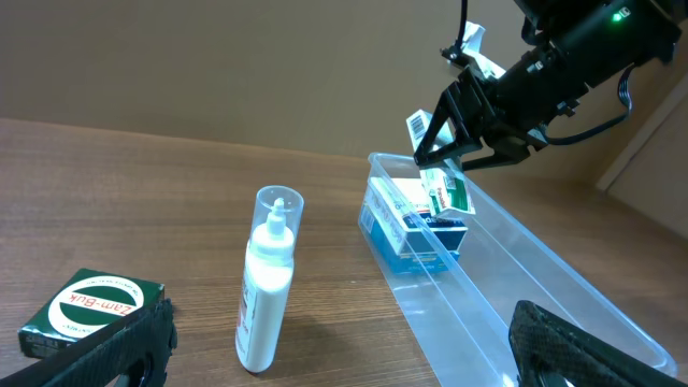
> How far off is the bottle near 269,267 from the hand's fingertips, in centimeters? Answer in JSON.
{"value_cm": 12.8}
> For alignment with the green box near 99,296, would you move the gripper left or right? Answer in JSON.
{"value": "left"}
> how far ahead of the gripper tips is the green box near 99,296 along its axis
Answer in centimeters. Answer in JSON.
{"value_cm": 12.3}
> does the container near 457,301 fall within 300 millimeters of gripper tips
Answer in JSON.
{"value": true}
